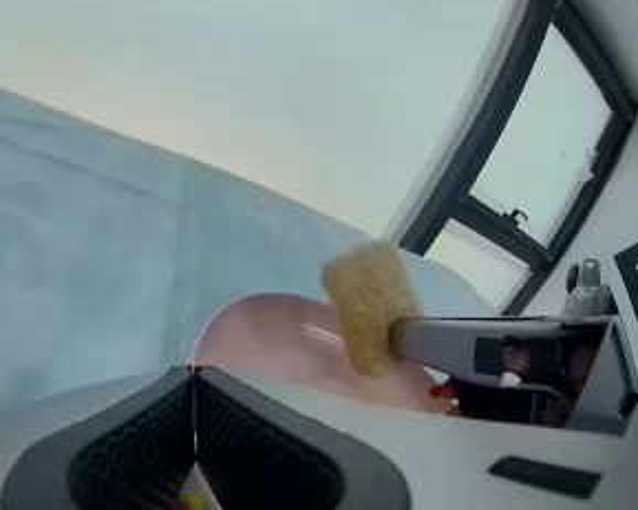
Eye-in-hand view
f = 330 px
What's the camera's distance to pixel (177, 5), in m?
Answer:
0.647 m
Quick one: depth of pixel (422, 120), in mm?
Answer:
1073 mm
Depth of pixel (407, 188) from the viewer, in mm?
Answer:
1195 mm
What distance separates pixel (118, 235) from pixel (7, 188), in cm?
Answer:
12.5 cm
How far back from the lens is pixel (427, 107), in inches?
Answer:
41.5 in
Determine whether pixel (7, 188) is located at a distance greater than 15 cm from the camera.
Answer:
yes
